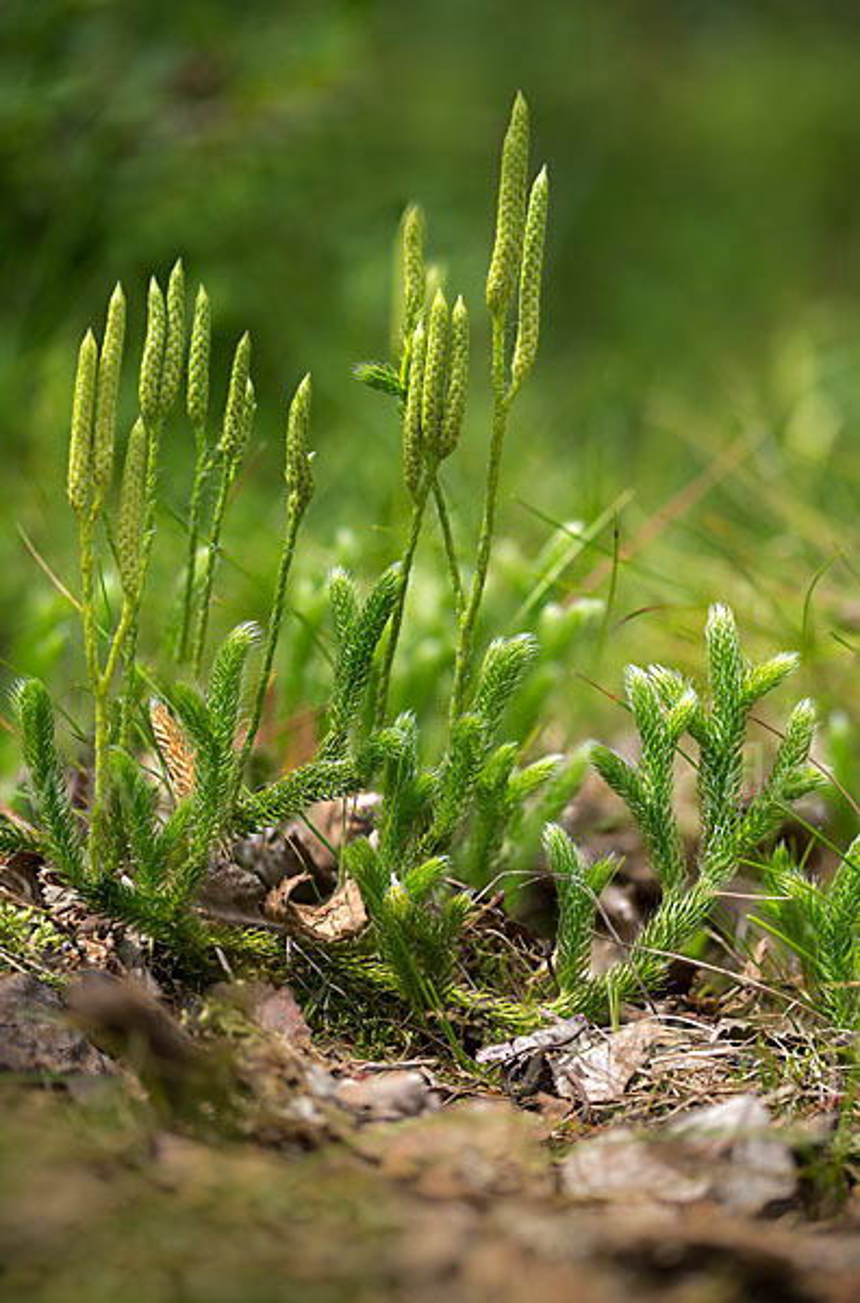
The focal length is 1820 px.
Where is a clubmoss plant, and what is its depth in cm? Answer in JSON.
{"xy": [448, 385], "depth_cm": 34.8}
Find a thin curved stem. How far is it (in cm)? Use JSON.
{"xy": [485, 517], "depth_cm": 33.9}
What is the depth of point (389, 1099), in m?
0.30
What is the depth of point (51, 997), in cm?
30.9
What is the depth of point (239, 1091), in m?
0.29
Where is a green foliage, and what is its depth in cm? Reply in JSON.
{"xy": [661, 819], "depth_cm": 34.5}
